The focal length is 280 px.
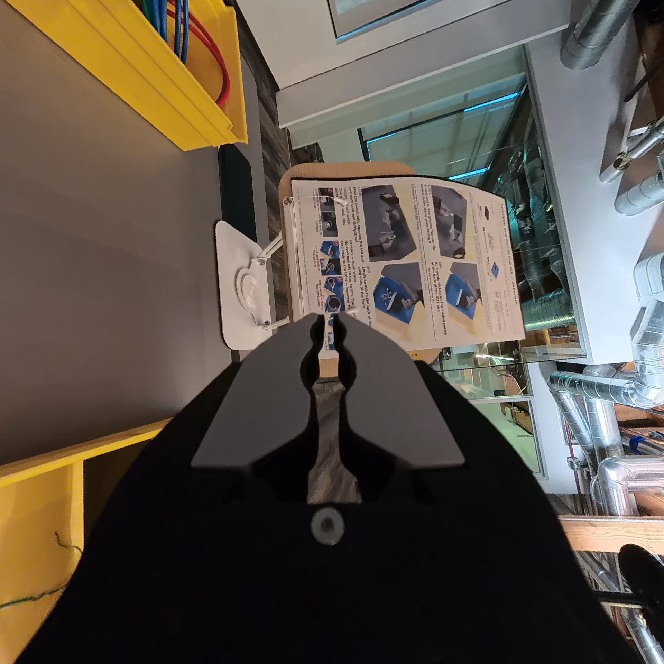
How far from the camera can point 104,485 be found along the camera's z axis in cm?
25.1

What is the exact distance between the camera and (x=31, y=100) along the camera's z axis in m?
0.243

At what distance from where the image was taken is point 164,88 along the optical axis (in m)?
0.312

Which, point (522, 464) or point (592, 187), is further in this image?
point (592, 187)

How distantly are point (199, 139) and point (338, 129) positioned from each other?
3.490 m

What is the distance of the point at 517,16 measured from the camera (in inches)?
95.78

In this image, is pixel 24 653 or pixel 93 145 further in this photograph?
pixel 93 145

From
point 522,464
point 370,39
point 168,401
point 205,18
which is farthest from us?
point 370,39

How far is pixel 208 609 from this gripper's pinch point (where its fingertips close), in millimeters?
116

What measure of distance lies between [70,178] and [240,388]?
1.073 feet

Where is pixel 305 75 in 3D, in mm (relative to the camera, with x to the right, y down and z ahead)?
(-273, -2680, 2915)

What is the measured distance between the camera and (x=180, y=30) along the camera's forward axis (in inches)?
13.99

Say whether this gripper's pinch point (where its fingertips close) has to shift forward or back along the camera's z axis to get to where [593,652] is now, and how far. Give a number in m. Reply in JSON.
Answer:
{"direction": "back", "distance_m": 0.107}

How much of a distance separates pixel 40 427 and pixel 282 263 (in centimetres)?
245.4

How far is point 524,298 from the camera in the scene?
4.608 m

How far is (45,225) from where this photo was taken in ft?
0.791

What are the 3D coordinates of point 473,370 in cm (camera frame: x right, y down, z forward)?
(237.4, 65.4, 468.1)

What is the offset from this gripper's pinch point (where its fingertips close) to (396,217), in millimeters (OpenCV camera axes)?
(106, -178, 304)

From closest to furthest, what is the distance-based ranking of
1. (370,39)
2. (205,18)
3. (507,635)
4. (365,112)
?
(507,635)
(205,18)
(370,39)
(365,112)

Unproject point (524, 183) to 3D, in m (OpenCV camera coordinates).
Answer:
(2.517, -1.944, 3.637)

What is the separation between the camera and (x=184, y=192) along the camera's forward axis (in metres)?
0.409

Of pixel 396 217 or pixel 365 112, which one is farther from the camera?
pixel 365 112

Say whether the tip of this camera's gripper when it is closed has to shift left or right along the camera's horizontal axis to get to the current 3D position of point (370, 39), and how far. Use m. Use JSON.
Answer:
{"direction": "right", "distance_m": 0.367}

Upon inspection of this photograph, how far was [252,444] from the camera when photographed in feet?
0.226

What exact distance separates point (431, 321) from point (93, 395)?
42.6 cm

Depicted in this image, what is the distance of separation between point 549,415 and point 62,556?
14.259 feet

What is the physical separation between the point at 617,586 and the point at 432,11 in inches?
212.38
